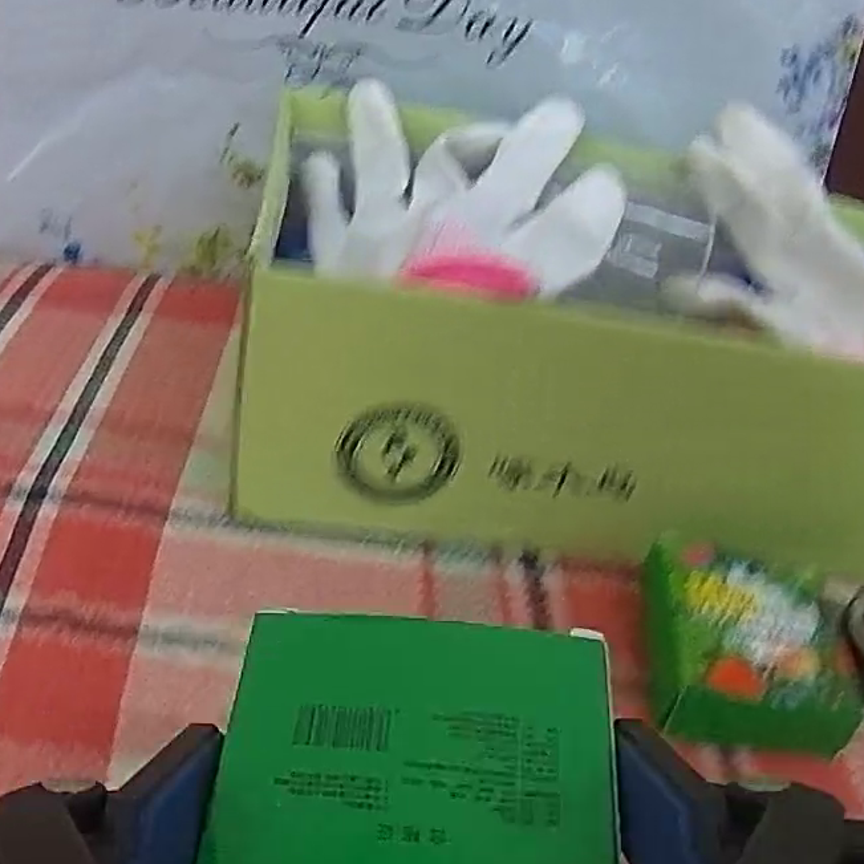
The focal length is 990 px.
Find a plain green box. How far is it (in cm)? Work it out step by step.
Position in the image: (412, 839)
Opposite edges: (213, 795), (616, 830)
Apparent size = sqrt((616 - 213)^2 + (830 - 795)^2) = 405 px
True size: about 5.5 cm
Distance = focal length * true size / apparent size = 990 * 5.5 / 405 = 13.4 cm
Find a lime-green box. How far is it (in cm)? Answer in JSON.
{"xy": [412, 413], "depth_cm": 27.5}
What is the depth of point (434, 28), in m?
0.38
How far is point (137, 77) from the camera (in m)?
0.39
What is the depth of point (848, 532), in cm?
31.5
